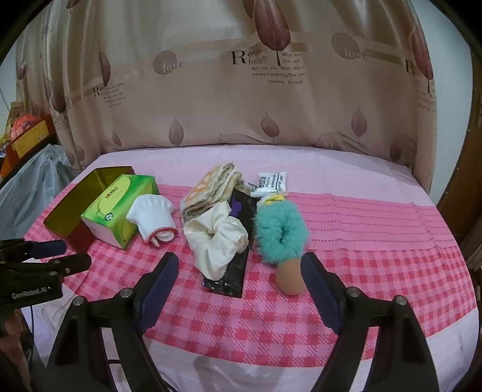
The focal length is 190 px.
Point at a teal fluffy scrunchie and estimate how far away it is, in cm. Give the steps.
Pixel: (280, 232)
Endpoints: (255, 237), (305, 226)
Size in the image = sqrt((305 - 255)^2 + (237 - 226)^2) = 51 px
Real size: about 6.8 cm
Distance from the camera = focal length * real size / size in the image = 190 * 6.8 / 51 = 25.3 cm
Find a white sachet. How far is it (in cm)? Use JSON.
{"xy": [270, 184], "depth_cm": 33.8}
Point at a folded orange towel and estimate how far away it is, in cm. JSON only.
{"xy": [211, 187], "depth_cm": 27.0}
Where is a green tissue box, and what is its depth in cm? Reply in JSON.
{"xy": [117, 208], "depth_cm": 24.6}
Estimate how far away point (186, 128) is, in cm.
50.8
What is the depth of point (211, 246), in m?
0.204
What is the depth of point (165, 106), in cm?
47.1
